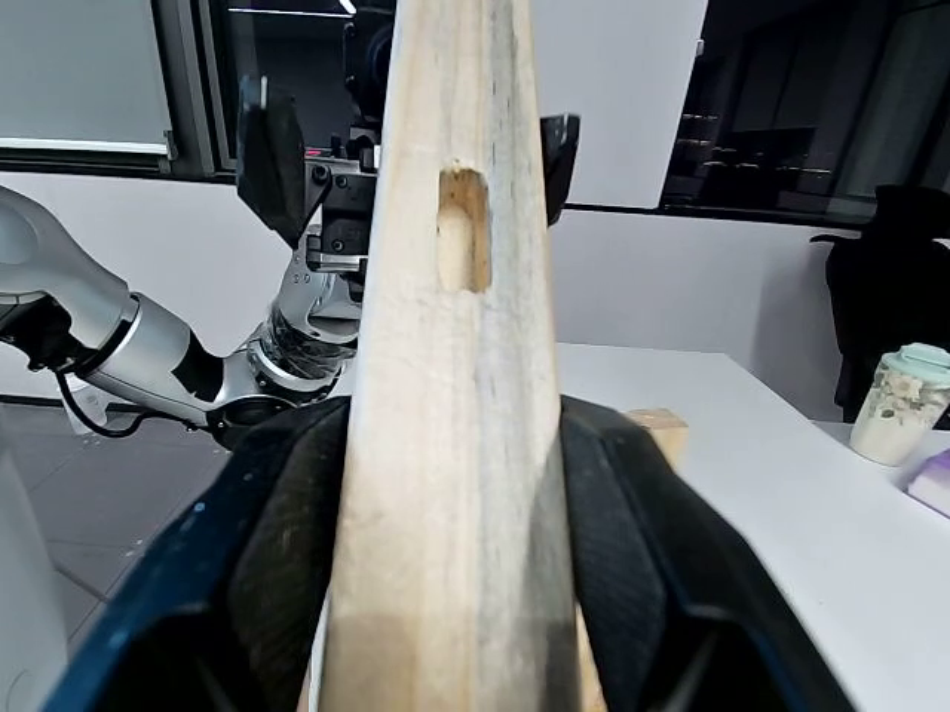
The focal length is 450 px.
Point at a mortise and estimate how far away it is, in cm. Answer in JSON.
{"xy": [463, 244], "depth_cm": 9.8}
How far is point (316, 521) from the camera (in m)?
0.07
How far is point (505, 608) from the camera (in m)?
0.07
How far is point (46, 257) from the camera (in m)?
0.27
